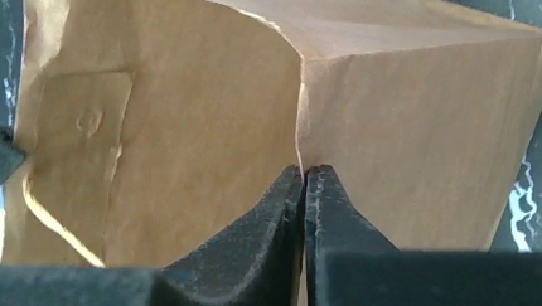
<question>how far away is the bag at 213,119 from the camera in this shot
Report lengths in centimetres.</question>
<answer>24.9 centimetres from the camera.</answer>
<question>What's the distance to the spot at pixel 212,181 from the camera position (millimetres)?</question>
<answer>Somewhere near 255 millimetres.</answer>
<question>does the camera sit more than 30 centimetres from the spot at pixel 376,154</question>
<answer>No</answer>
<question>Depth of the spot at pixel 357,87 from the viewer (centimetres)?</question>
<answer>That's 14.6 centimetres.</answer>
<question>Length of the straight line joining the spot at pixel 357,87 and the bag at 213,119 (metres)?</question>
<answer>Roughly 0.114 metres in a straight line.</answer>
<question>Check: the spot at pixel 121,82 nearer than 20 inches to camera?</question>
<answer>Yes</answer>
